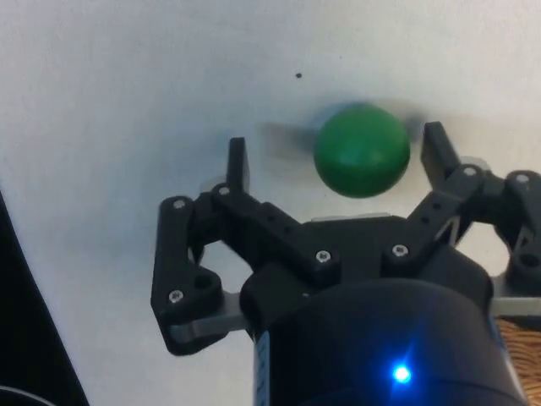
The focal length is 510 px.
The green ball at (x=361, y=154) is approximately 43 mm in width.
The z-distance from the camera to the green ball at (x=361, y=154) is 226 mm.
